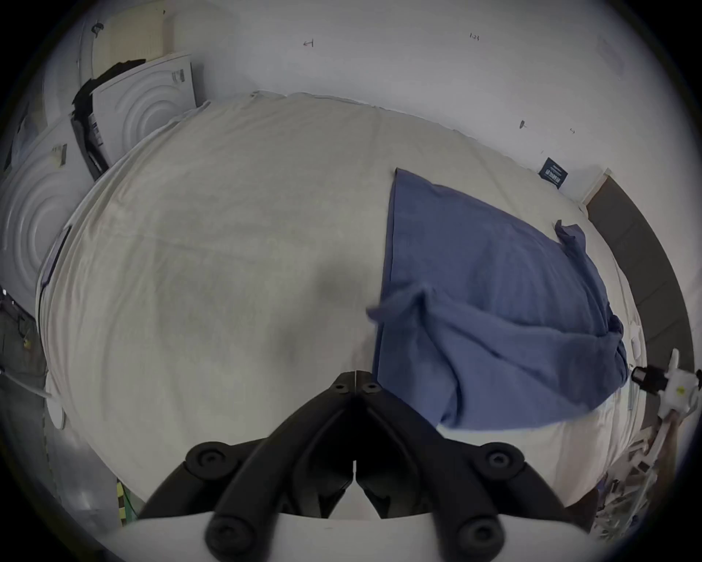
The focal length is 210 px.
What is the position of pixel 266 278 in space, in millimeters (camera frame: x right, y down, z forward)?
(-79, -2, 183)

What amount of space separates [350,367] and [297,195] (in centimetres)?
22.2

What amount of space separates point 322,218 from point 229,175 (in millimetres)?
188

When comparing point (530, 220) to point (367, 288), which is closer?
point (367, 288)

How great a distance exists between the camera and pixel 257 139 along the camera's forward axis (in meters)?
0.363

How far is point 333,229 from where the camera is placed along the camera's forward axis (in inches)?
9.19

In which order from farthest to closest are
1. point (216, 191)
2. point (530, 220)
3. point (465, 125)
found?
point (465, 125) > point (530, 220) > point (216, 191)

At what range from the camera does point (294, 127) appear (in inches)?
17.51

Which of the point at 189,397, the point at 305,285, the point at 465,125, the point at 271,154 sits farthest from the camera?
the point at 465,125

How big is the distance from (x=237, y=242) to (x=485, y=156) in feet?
2.956

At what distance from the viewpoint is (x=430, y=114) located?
2.109 feet

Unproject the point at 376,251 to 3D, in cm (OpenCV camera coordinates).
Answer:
(2.7, -3.3, 22.7)

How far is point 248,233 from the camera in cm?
20.8

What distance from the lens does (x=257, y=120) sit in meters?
0.459

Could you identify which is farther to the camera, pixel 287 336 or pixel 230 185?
pixel 230 185

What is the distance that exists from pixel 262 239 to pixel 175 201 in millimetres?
179

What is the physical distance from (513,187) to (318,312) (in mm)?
803

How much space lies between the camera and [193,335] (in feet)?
0.458

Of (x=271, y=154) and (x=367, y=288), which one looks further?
(x=271, y=154)

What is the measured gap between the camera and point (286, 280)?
18.6 cm

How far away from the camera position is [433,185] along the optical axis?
358 mm

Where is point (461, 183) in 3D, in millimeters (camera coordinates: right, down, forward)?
(264, -237, 420)

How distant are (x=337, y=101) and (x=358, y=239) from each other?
84.1 cm
